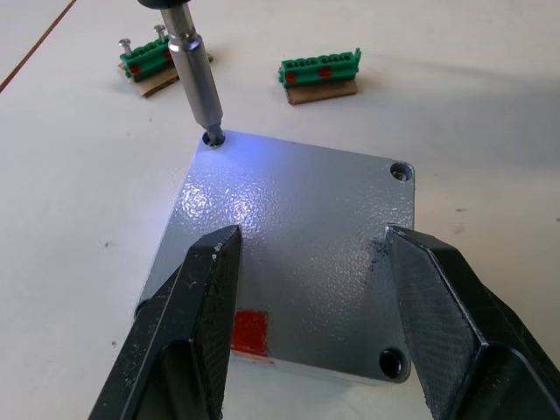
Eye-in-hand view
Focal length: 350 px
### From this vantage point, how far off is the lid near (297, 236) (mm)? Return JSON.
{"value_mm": 102}

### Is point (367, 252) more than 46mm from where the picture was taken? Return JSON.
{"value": true}

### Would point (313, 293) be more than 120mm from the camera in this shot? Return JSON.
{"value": false}

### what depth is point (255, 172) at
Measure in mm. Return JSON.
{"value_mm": 114}

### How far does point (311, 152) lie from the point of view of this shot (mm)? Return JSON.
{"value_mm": 118}

